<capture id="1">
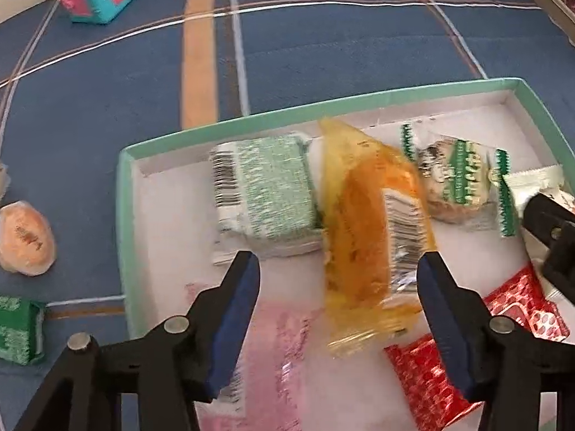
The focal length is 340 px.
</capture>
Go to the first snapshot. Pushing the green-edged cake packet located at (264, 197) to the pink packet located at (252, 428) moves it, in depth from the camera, closer
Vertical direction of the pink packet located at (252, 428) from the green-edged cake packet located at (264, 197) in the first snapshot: down
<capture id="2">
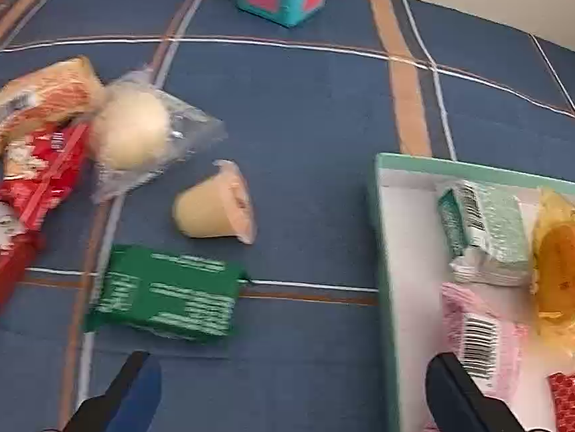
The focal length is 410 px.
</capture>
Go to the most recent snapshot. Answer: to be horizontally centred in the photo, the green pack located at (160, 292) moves right.
